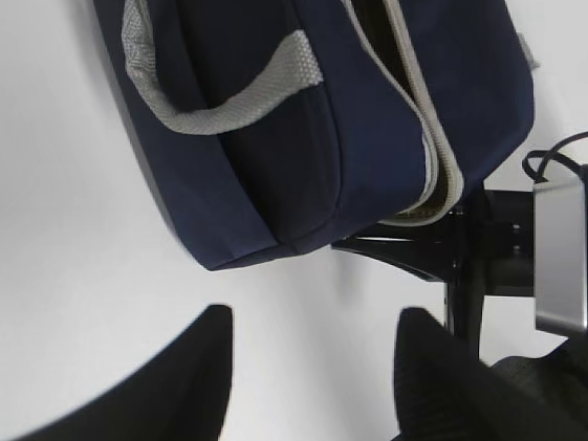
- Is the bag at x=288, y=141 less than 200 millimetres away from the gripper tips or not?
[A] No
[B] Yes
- B
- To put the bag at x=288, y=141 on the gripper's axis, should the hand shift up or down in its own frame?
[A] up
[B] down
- A
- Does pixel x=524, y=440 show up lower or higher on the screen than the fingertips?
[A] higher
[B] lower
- B
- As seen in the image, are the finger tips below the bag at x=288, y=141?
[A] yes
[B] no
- A
